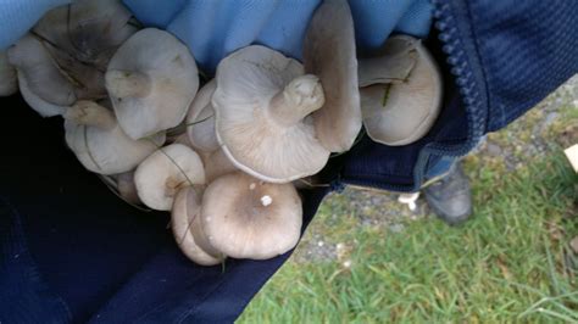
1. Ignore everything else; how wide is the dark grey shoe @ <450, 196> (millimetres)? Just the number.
94
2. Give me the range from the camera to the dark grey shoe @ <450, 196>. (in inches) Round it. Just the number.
85
